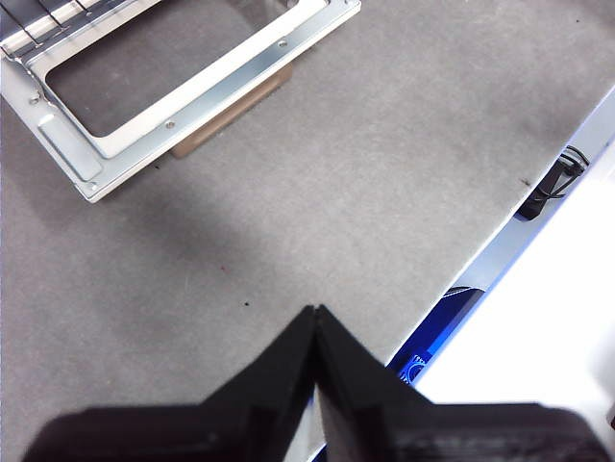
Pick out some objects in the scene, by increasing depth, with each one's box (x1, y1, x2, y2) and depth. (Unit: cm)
1. white metal frame: [2, 0, 360, 202]; 33.6 cm
2. brown wooden block: [170, 64, 292, 159]; 41.2 cm

